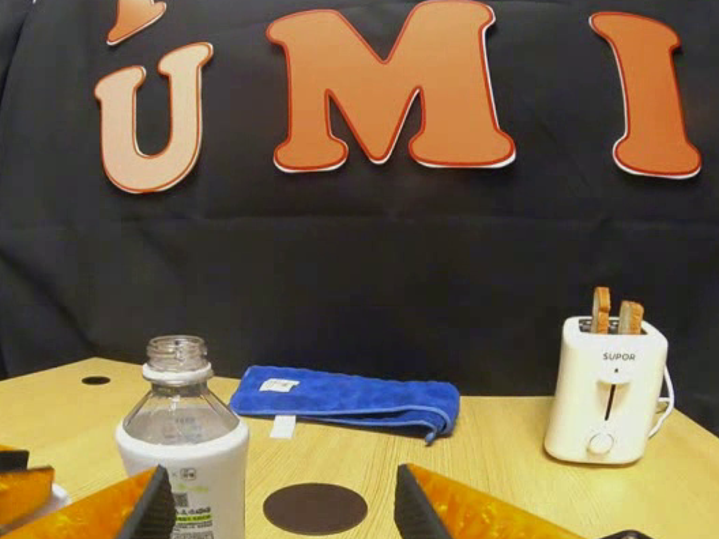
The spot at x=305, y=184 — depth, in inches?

24 inches

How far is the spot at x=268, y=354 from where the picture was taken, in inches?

25 inches

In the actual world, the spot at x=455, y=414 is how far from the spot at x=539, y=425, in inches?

5 inches

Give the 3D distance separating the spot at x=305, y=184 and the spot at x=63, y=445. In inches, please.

20 inches

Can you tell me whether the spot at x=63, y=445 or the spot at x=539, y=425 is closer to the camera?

the spot at x=63, y=445

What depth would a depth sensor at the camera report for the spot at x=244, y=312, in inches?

25 inches

